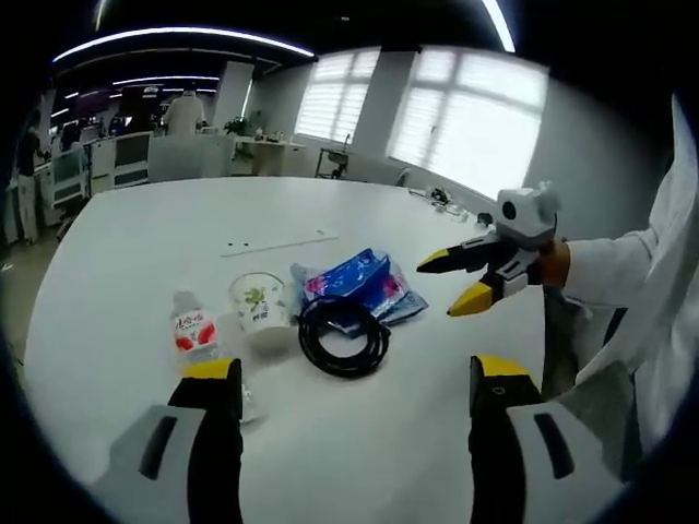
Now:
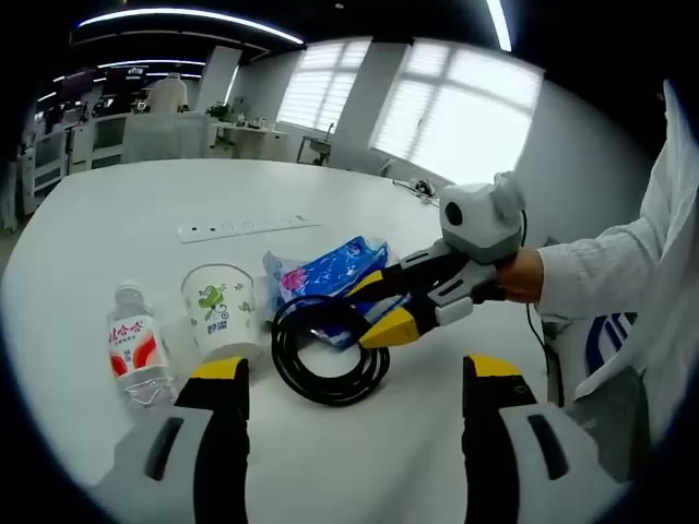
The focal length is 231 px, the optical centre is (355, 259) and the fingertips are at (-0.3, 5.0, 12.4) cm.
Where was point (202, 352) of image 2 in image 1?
[248, 335]
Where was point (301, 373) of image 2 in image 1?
[321, 352]
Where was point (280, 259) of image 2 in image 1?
[304, 268]
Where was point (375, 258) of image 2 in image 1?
[379, 266]
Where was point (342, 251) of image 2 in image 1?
[354, 261]
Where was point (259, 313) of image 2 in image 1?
[289, 309]
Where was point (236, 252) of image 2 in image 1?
[268, 263]
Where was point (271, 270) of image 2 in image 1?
[297, 277]
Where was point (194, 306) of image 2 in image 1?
[242, 302]
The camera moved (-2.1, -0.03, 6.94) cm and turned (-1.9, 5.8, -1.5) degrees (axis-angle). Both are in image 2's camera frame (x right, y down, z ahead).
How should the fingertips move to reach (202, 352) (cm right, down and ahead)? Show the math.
In image 1: (248, 335)
Lens distortion: too large to triangulate
Depth by eye ≈ 13.2 cm
Right of the camera ≈ -11.3 cm
Down from the camera ≈ 6.8 cm
From the fingertips = (right, down, depth) - fingertips = (-11.3, 6.8, 13.2) - (-0.3, 5.0, 12.4) = (-11.0, 1.8, 0.8) cm
Between the fingers? no
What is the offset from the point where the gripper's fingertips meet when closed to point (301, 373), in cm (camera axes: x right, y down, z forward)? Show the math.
In image 1: (321, 352)
Lens distortion: too large to triangulate
Depth by eye ≈ 17.6 cm
Right of the camera ≈ -4.7 cm
Down from the camera ≈ 9.7 cm
From the fingertips = (right, down, depth) - fingertips = (-4.7, 9.7, 17.6) - (-0.3, 5.0, 12.4) = (-4.4, 4.7, 5.2) cm
Between the fingers? no
